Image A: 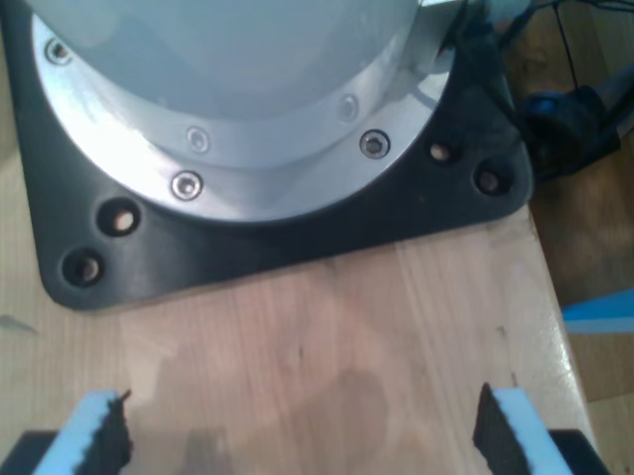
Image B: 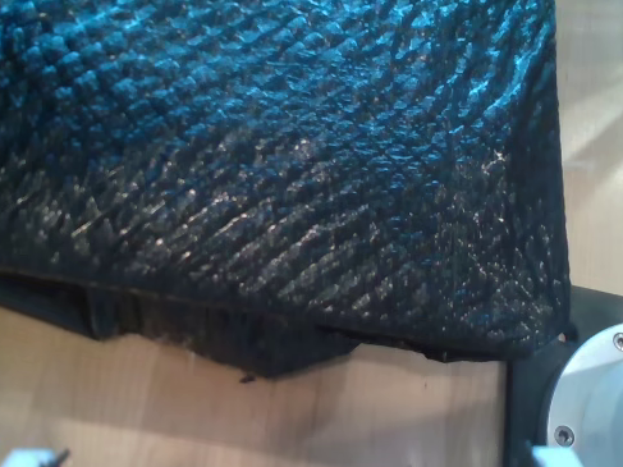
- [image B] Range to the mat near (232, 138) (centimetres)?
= 25.8
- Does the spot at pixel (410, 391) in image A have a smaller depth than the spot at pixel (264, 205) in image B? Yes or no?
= Yes
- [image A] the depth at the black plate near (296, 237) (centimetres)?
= 16.4
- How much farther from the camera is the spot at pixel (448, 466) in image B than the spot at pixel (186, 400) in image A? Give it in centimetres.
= 15.0
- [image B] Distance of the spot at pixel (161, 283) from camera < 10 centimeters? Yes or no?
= No
